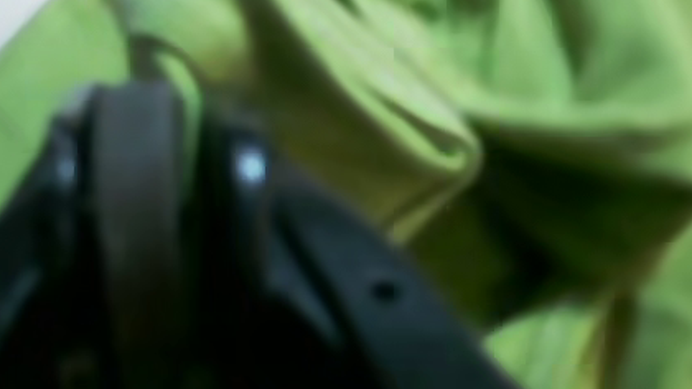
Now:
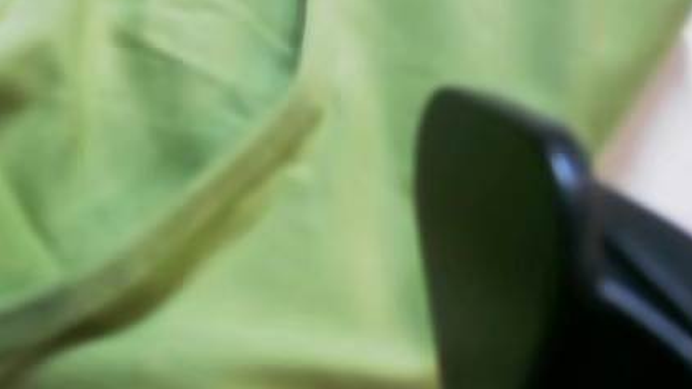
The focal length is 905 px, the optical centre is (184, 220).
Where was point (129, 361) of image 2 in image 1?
out of view
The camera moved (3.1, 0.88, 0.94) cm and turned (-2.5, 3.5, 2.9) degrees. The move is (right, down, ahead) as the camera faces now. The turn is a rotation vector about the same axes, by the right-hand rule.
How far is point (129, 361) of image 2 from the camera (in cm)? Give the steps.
In image 1: out of view, so can't triangulate
Depth ≈ 18.8 cm
